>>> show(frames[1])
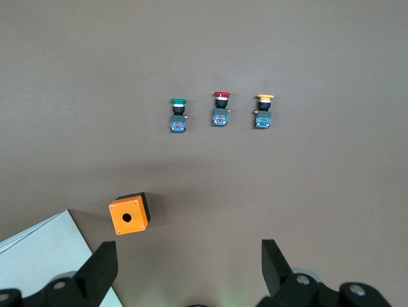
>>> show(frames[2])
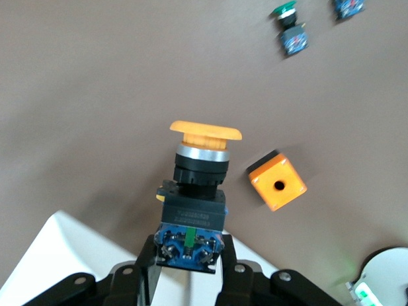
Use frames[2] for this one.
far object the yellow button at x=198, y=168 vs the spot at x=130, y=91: The spot at x=130, y=91
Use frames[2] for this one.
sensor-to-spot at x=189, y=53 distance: 18.0 inches
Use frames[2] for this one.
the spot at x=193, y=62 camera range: 18.1 inches
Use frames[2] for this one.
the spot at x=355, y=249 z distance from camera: 22.7 inches
